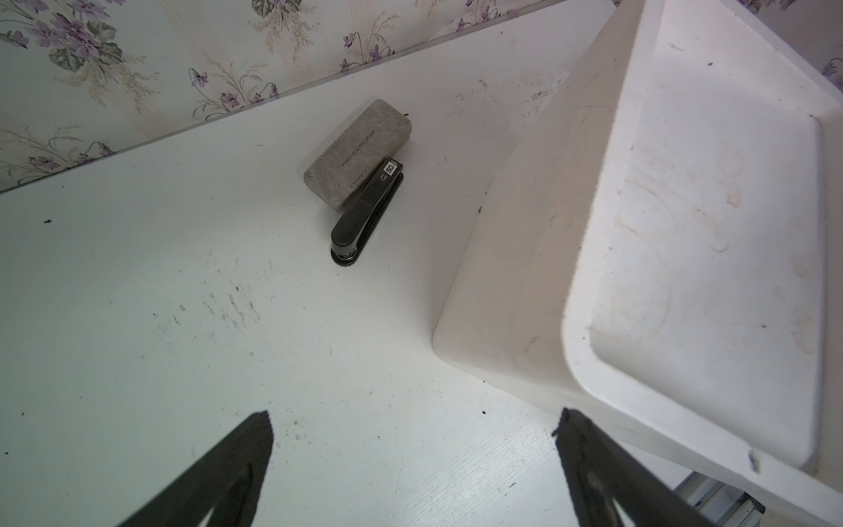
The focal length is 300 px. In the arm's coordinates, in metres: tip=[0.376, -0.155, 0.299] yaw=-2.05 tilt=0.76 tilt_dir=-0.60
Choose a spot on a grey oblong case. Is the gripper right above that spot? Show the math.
Grey oblong case: at (358, 153)
Going straight down, the gripper lands at: (391, 373)
Gap right in the image ≈ -0.051 m
Gap up in the image ≈ 0.265 m
Image right, in the arm's axes = (cos(yaw), sin(yaw)) = (cos(-2.05), sin(-2.05)) = (-0.461, -0.887)
Image up, in the arm's axes = (-sin(yaw), cos(yaw)) = (0.887, -0.461)
Move = gap right × image right + gap up × image up = -0.051 × (-0.461, -0.887) + 0.265 × (0.887, -0.461) = (0.259, -0.077) m
Goal = tip + move = (0.376, -0.155) + (0.259, -0.077) = (0.635, -0.232) m
Length of the move = √(0.259² + (-0.077)²) = 0.270 m
Lined up (within 0.02 m)? 0.270 ≥ 0.02, so no
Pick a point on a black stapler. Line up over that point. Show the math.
Black stapler: at (365, 214)
Going straight down, the gripper lands at: (391, 373)
Gap right in the image ≈ -0.036 m
Gap up in the image ≈ 0.174 m
Image right, in the arm's axes = (cos(yaw), sin(yaw)) = (cos(-2.05), sin(-2.05)) = (-0.461, -0.887)
Image up, in the arm's axes = (-sin(yaw), cos(yaw)) = (0.887, -0.461)
Move = gap right × image right + gap up × image up = -0.036 × (-0.461, -0.887) + 0.174 × (0.887, -0.461) = (0.171, -0.048) m
Goal = tip + move = (0.376, -0.155) + (0.171, -0.048) = (0.547, -0.203) m
Length of the move = √(0.171² + (-0.048)²) = 0.178 m
Lined up before moving (within 0.02 m)? 0.178 ≥ 0.02, so no
